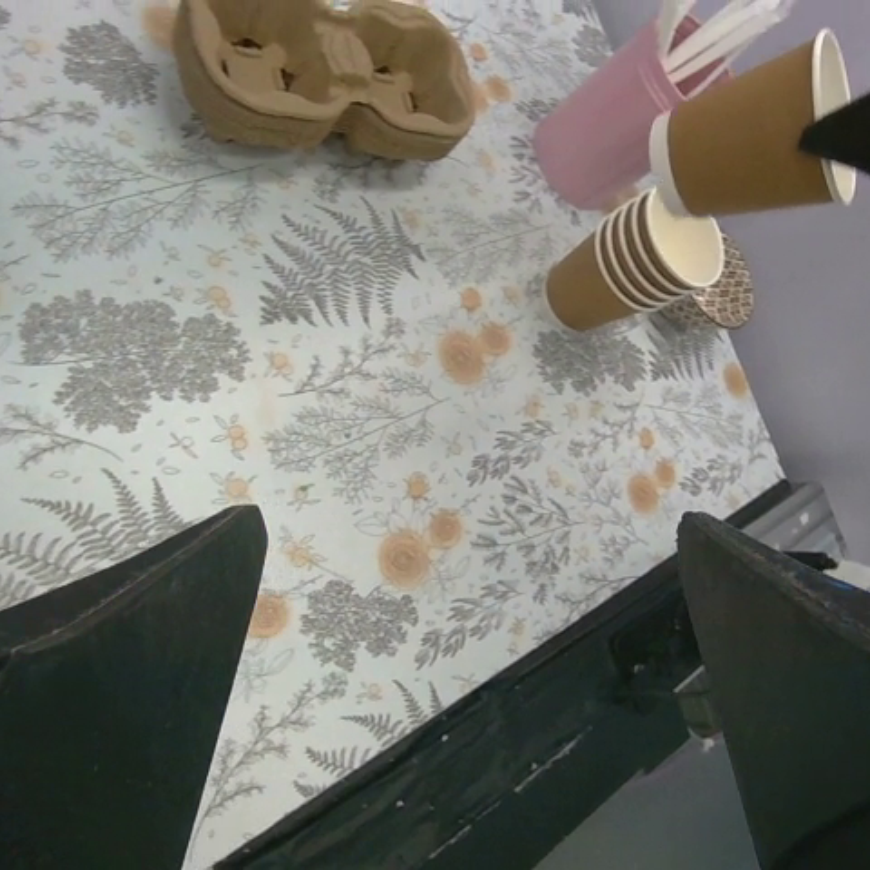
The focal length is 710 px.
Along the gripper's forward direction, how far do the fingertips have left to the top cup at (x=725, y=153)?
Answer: About 27.2 centimeters, forward only.
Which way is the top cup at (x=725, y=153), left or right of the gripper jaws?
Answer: Right, judging by the image.
